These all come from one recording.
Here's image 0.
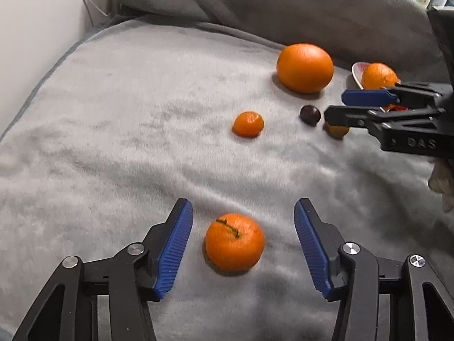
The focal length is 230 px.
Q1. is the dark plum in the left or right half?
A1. right

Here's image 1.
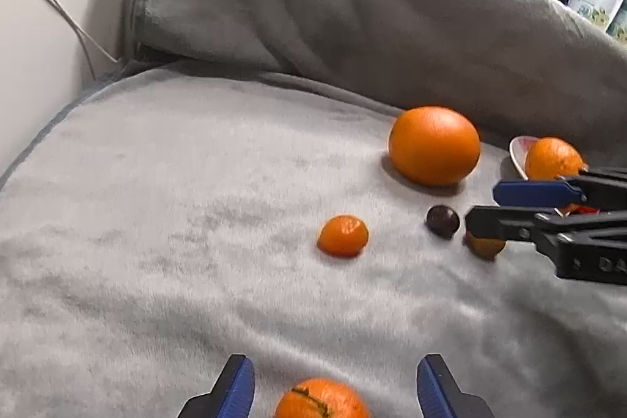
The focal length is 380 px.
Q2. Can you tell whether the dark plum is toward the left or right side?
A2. right

